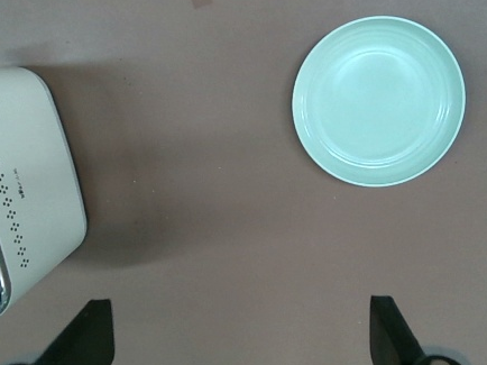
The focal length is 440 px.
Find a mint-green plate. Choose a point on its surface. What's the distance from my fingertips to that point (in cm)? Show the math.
Where the fingertips would meet: at (244, 307), depth ≈ 16.4 cm
Mint-green plate: at (378, 92), depth ≈ 52.0 cm
Ahead = object depth - fingertip depth = 52.0 - 16.4 = 35.6 cm
Right of the fingertips ≈ 13.8 cm
Down from the fingertips ≈ -12.2 cm
Distance = √(ahead² + right² + down²) = √(35.6² + 13.8² + (-12.2)²) = 40.1 cm
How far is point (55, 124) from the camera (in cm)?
53.1
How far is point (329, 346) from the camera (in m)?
0.605
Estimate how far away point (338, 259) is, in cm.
57.6
